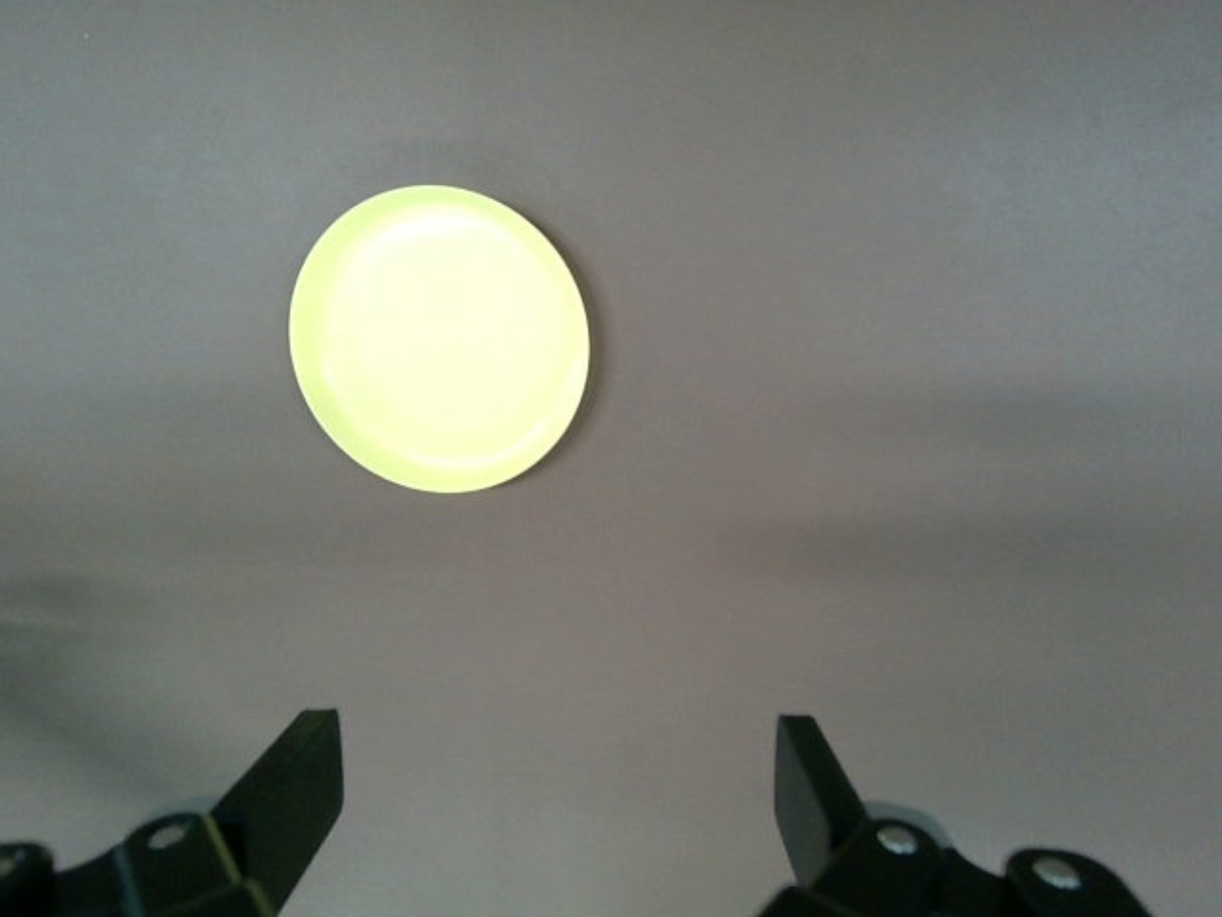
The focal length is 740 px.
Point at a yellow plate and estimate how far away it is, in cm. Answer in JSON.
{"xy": [440, 333], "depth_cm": 45.8}
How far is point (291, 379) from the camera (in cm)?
47.9
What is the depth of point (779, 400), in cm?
45.8
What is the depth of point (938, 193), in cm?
42.3
